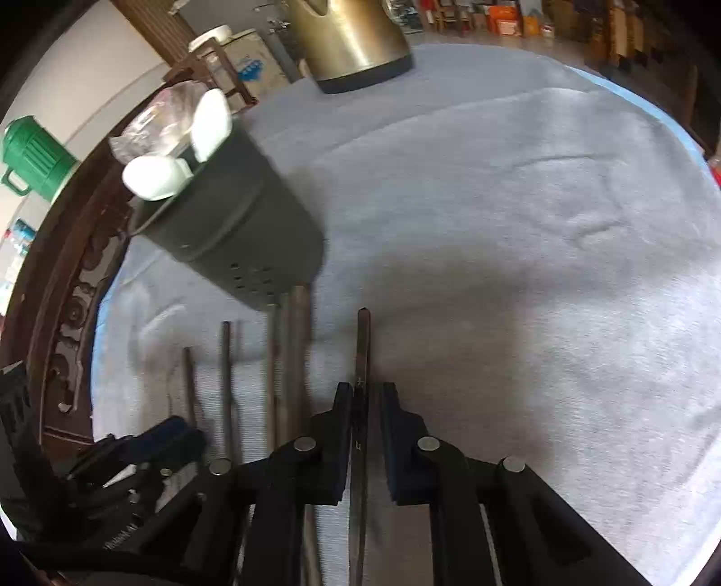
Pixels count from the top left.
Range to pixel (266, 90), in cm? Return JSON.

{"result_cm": 140.3}

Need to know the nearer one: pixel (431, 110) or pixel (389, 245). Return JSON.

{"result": "pixel (389, 245)"}

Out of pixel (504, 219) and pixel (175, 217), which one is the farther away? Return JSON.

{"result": "pixel (504, 219)"}

